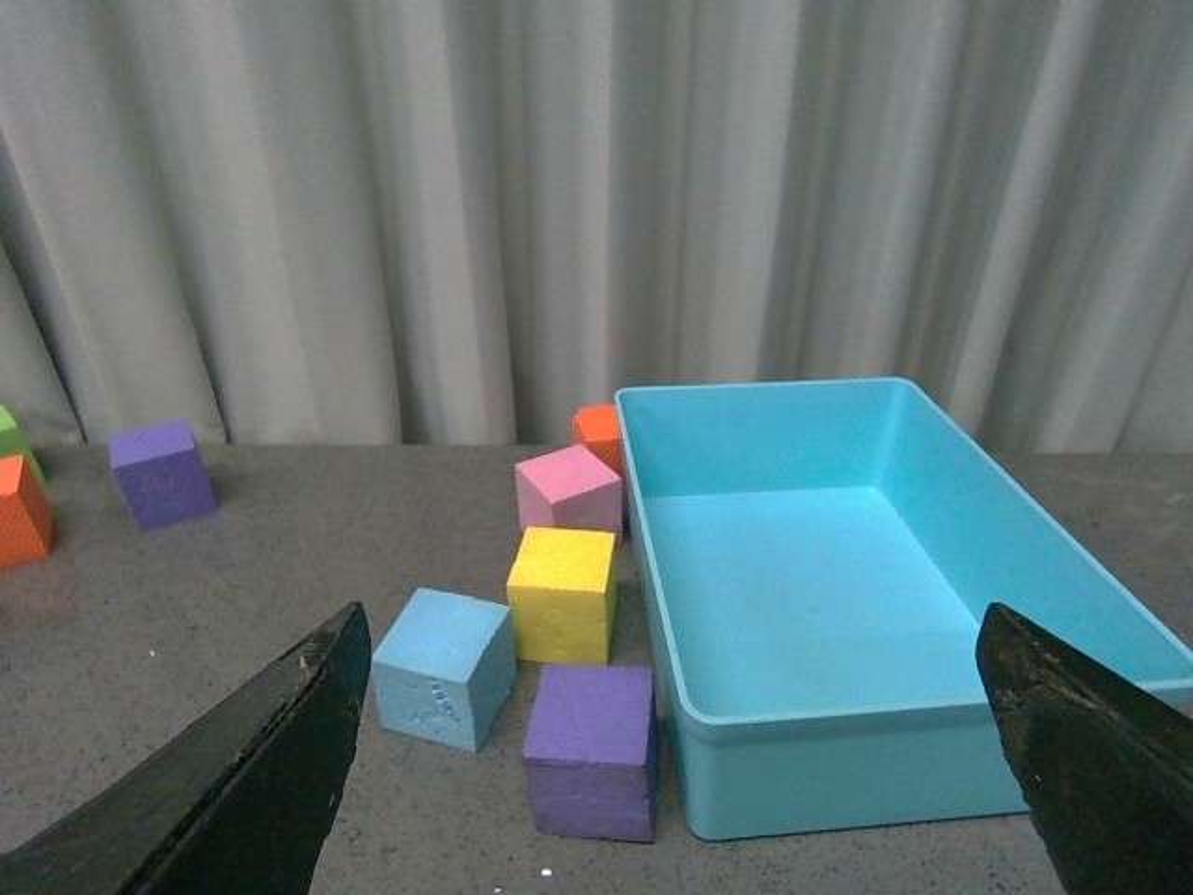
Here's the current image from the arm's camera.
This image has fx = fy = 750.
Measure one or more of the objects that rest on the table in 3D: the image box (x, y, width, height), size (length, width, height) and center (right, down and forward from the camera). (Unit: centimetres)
purple cube: [522, 664, 136, 179], [6.1, 5.6, 6.2], [0.0, 15.7, 37.3] cm

